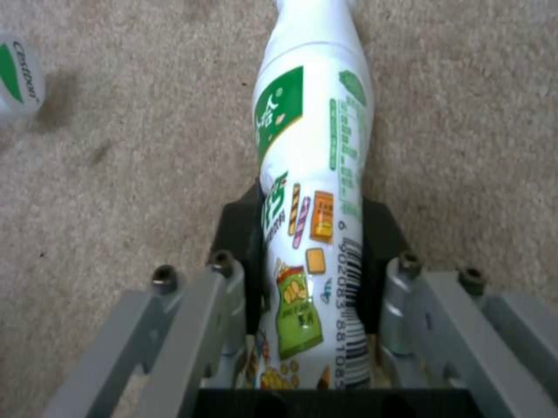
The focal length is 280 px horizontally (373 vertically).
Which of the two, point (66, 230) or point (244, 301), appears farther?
point (66, 230)

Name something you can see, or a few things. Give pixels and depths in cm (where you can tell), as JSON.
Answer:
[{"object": "green label", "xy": [285, 100], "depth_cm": 10.3}, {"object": "small clear bottle", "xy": [15, 76]}]

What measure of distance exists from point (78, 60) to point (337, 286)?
0.606 ft

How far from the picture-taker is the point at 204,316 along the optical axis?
6.6cm

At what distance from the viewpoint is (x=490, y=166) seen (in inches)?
4.77

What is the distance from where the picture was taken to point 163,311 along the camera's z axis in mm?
77

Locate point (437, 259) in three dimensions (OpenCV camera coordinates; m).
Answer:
(0.066, 0.015, 0.118)

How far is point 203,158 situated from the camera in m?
0.143

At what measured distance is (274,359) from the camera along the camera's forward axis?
8.6cm

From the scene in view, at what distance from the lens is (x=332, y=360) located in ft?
0.274

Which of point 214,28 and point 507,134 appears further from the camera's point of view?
point 214,28

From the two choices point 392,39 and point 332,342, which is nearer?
point 332,342

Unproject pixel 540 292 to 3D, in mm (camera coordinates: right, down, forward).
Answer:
(102, 24, 109)

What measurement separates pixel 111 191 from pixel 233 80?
0.078 metres

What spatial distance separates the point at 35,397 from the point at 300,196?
14.4 cm

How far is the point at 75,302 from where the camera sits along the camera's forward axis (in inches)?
5.42

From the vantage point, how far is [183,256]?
0.441ft

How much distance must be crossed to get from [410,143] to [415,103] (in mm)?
16
